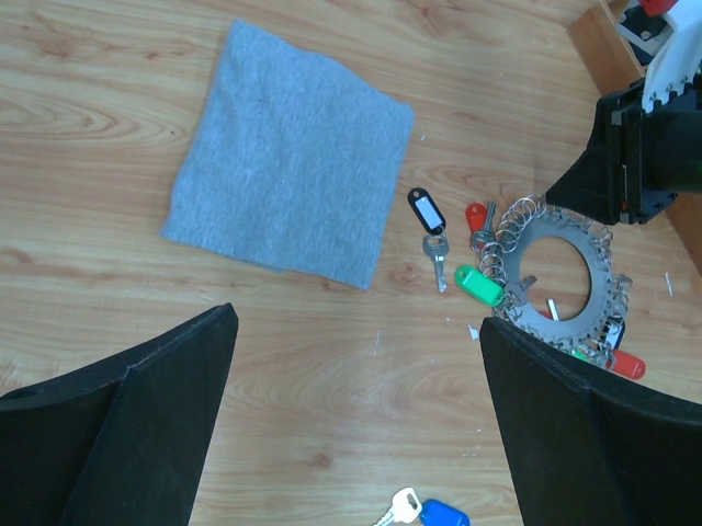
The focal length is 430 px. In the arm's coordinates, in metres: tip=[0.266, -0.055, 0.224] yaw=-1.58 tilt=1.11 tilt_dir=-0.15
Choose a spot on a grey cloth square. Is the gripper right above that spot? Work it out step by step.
Grey cloth square: at (286, 183)
Where the gripper would land: (289, 342)
Offset right in the picture ≈ -0.013 m
Offset up in the picture ≈ 0.120 m
Picture right, in the arm's axes = (cos(yaw), sin(yaw)) = (cos(-1.58), sin(-1.58)) = (-0.009, -1.000)
Picture up, in the arm's axes = (-sin(yaw), cos(yaw)) = (1.000, -0.009)
Move = offset right × picture right + offset up × picture up = -0.013 × (-0.009, -1.000) + 0.120 × (1.000, -0.009) = (0.120, 0.012) m
Target = tip + move = (0.266, -0.055) + (0.120, 0.012) = (0.386, -0.043) m
Distance to move = √(0.120² + 0.012²) = 0.121 m
Lined up (within 0.02 m)? 0.121 ≥ 0.02, so no
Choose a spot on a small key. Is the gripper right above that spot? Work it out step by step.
Small key: at (434, 246)
Where the gripper would land: (289, 342)
Offset right in the picture ≈ 0.128 m
Offset up in the picture ≈ 0.092 m
Picture right, in the arm's axes = (cos(yaw), sin(yaw)) = (cos(-1.58), sin(-1.58)) = (-0.009, -1.000)
Picture up, in the arm's axes = (-sin(yaw), cos(yaw)) = (1.000, -0.009)
Move = offset right × picture right + offset up × picture up = 0.128 × (-0.009, -1.000) + 0.092 × (1.000, -0.009) = (0.091, -0.129) m
Target = tip + move = (0.266, -0.055) + (0.091, -0.129) = (0.357, -0.184) m
Distance to move = √(0.091² + (-0.129)²) = 0.158 m
Lined up (within 0.02 m)? 0.158 ≥ 0.02, so no
